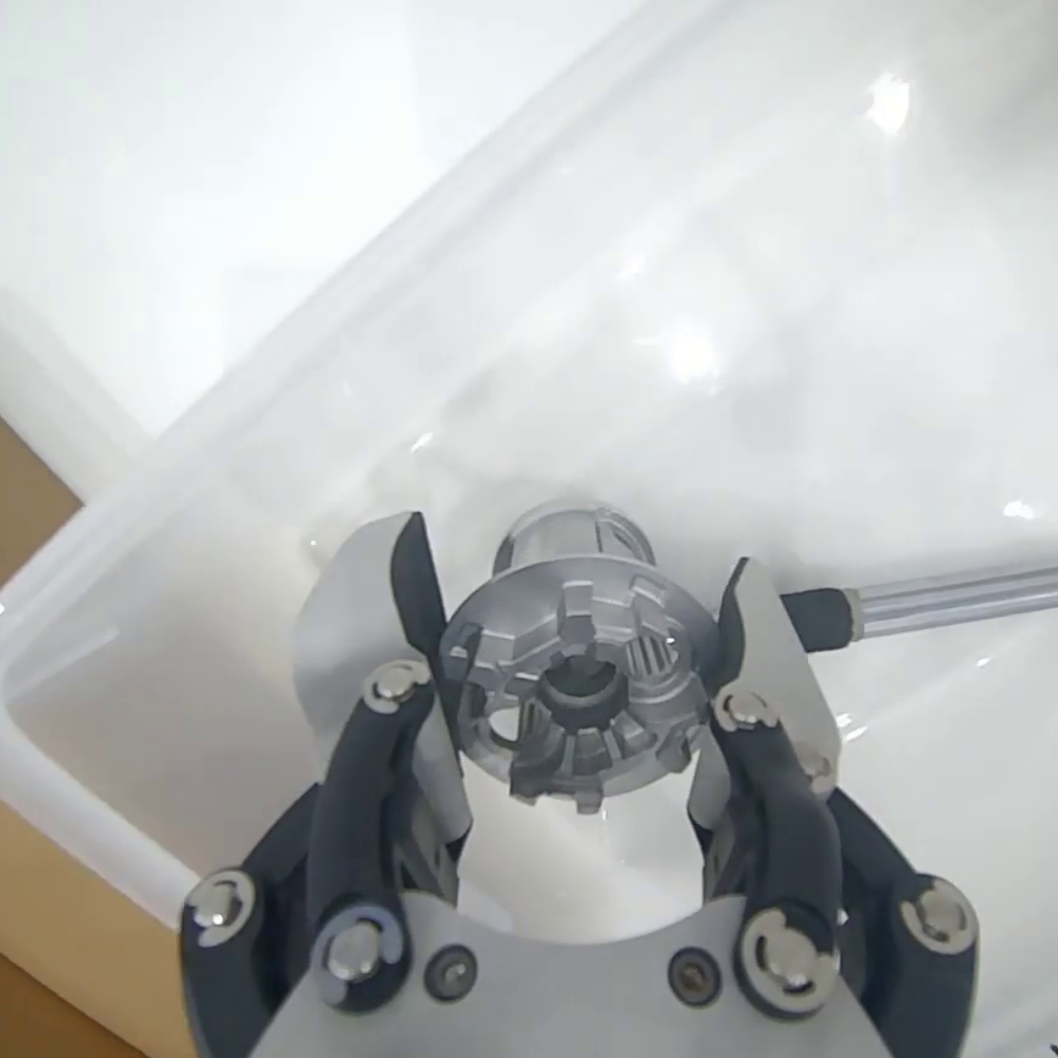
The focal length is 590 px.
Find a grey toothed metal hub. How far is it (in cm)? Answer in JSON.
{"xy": [579, 657], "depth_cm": 12.1}
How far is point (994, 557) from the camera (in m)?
0.178
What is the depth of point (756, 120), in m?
0.139
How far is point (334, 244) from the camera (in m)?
0.148
